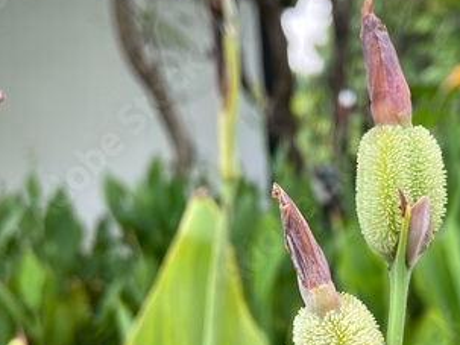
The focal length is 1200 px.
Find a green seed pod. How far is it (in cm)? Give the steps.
Position in the image: (393, 177)
Edge pixels: (378, 253), (410, 128)
Size in the image = √((410 - 378)² + (253 - 128)²) = 129 px
Real size ≈ 3.0 cm
Depth = focal length × real size / size in the image = 1200 × 3.0 / 129 = 27.9 cm
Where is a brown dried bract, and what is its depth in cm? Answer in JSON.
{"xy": [383, 72], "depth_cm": 26.4}
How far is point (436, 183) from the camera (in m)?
0.281
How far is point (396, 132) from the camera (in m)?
0.277
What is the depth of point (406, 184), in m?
0.277
